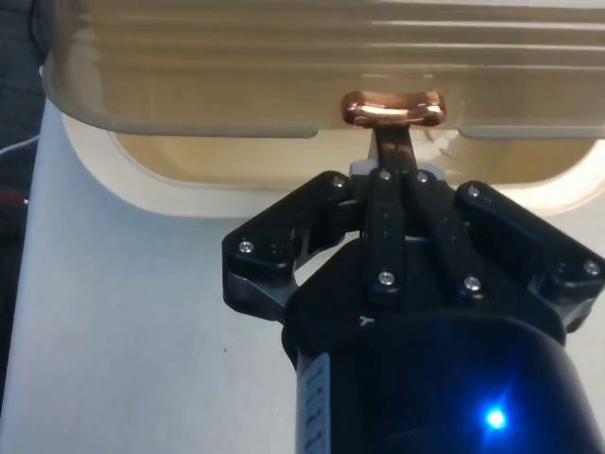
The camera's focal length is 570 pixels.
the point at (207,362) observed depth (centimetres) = 49.7
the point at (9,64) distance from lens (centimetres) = 124.7
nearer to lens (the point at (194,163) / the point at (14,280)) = point at (194,163)
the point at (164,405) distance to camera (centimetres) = 50.0
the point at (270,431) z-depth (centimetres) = 50.3
